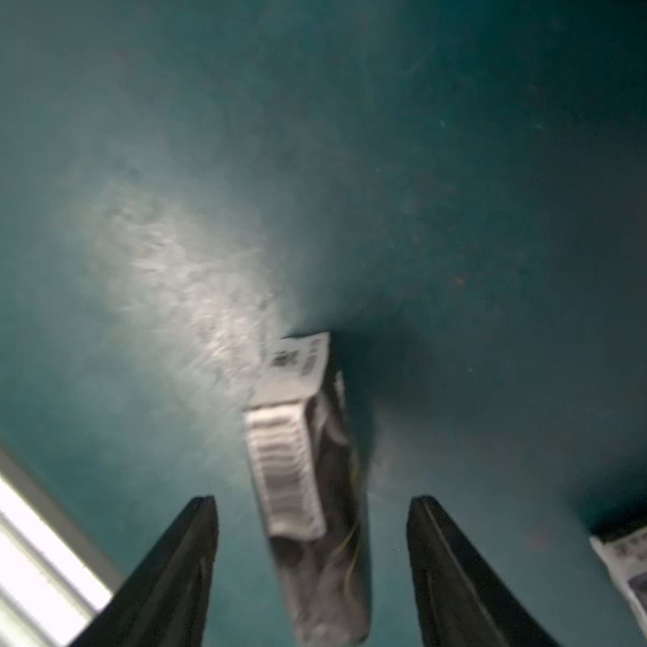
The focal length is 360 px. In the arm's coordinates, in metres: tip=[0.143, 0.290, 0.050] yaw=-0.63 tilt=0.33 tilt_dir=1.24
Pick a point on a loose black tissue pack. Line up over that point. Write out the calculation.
Loose black tissue pack: at (305, 447)
Spot straight below the gripper: (296, 527)
Error right in the image ≈ 0.003 m
Error up in the image ≈ 0.027 m
Image right, in the arm's axes = (cos(yaw), sin(yaw)) = (cos(-0.63), sin(-0.63)) = (0.808, -0.589)
Image up, in the arm's axes = (-sin(yaw), cos(yaw)) = (0.589, 0.808)
Move = error right × image right + error up × image up = 0.003 × (0.808, -0.589) + 0.027 × (0.589, 0.808) = (0.018, 0.020) m
Target = tip + move = (0.143, 0.290) + (0.018, 0.020) = (0.161, 0.310) m
Length of the move = √(0.018² + 0.020²) = 0.027 m
Lined up to begin with (within 0.02 m)? 0.027 ≥ 0.02, so no
